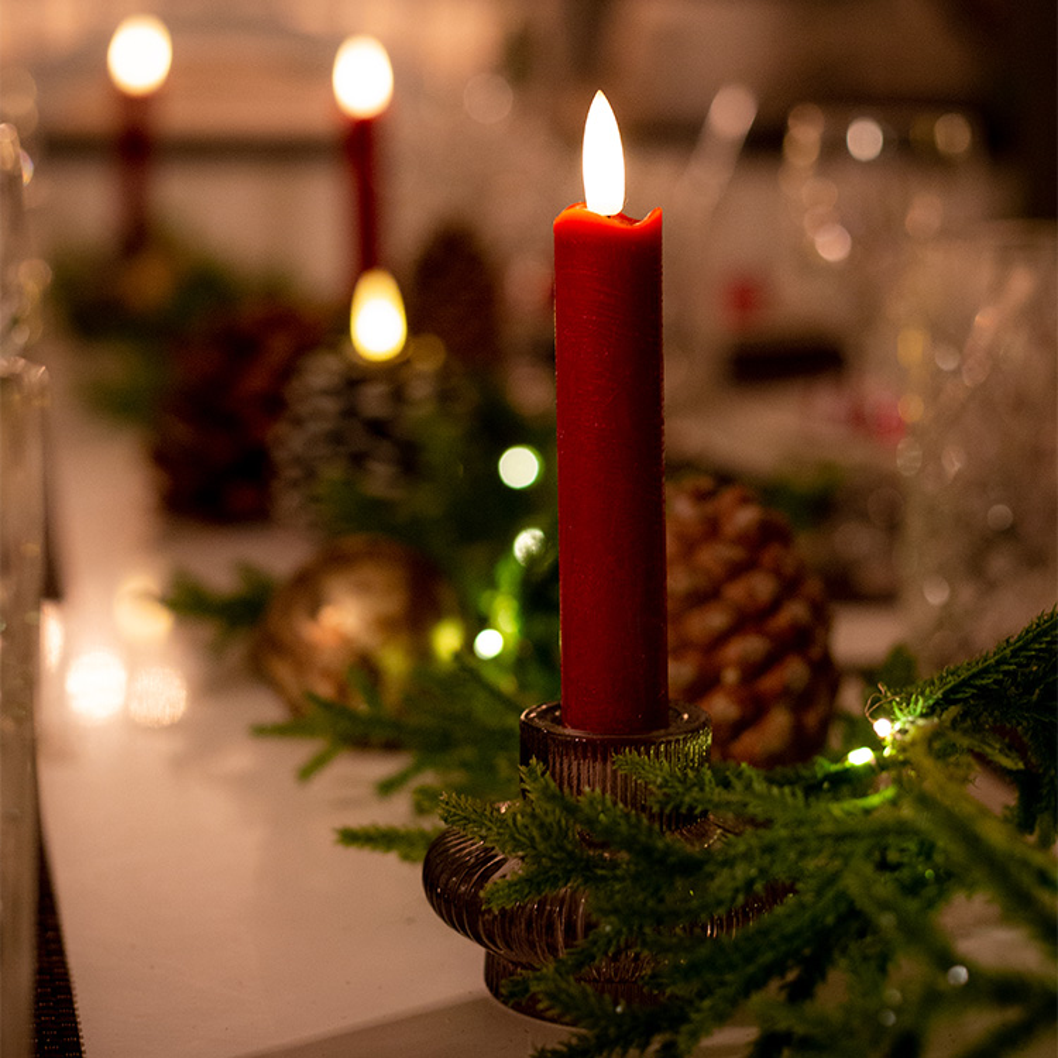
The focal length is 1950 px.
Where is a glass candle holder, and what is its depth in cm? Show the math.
Position in the image: (567, 907)
Opposite edges: (485, 983), (683, 710)
Size in pixels = sqrt((683 - 485)^2 + (983 - 710)^2) = 337 px
True size ≈ 7.1 cm
Distance from the camera = focal length * true size / size in pixels = 1950 * 7.1 / 337 = 41.1 cm
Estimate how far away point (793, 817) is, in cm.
39.0
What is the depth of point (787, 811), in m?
0.391
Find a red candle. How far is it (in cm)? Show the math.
Position in the image: (611, 454)
Opposite edges: (600, 93), (617, 731)
Size in pixels = sqrt((617 - 600)^2 + (731 - 93)^2) = 638 px
True size ≈ 13.1 cm
Distance from the camera = focal length * true size / size in pixels = 1950 * 13.1 / 638 = 40.0 cm
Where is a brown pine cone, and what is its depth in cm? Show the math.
Position in the image: (745, 627)
Opposite edges: (703, 477), (785, 762)
Size in pixels = sqrt((785 - 703)^2 + (762 - 477)^2) = 297 px
True size ≈ 7.6 cm
Distance from the camera = focal length * true size / size in pixels = 1950 * 7.6 / 297 = 49.9 cm
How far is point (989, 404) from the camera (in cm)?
62.4
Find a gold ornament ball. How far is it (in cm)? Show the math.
Position in the image: (356, 622)
Opposite edges: (257, 665), (446, 583)
Size in pixels = sqrt((446 - 257)^2 + (665 - 583)^2) = 206 px
True size ≈ 6.2 cm
Distance from the camera = focal length * true size / size in pixels = 1950 * 6.2 / 206 = 58.7 cm
